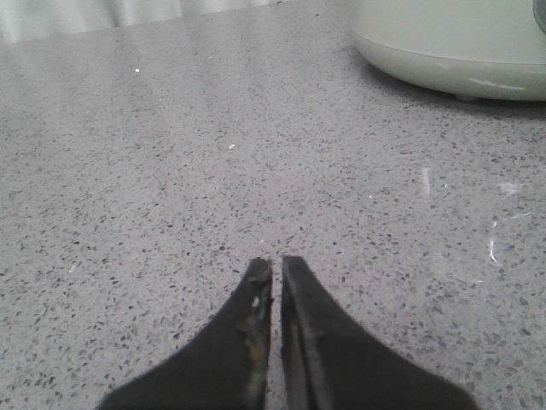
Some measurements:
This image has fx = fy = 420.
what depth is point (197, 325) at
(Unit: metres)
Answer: 0.165 m.
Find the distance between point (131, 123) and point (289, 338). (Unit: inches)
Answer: 10.6 in.
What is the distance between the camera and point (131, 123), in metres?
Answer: 0.324 m.
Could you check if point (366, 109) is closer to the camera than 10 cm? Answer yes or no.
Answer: No.
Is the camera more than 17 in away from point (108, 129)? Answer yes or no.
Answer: No.
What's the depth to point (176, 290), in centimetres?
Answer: 18.0 cm.
